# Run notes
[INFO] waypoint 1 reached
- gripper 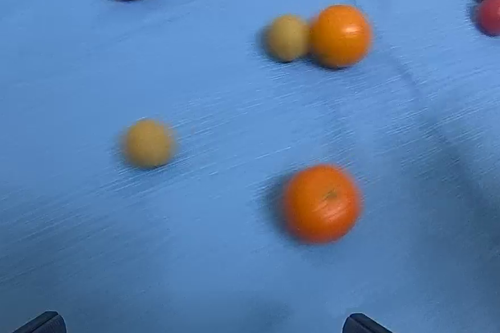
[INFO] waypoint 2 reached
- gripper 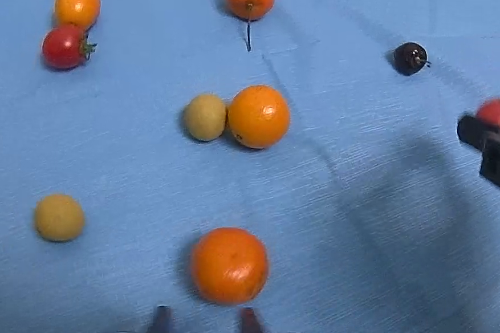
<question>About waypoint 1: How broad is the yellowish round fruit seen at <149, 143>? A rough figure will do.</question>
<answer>~1 in.</answer>
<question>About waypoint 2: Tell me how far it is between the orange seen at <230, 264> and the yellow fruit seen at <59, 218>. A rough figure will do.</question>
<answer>~4 in.</answer>
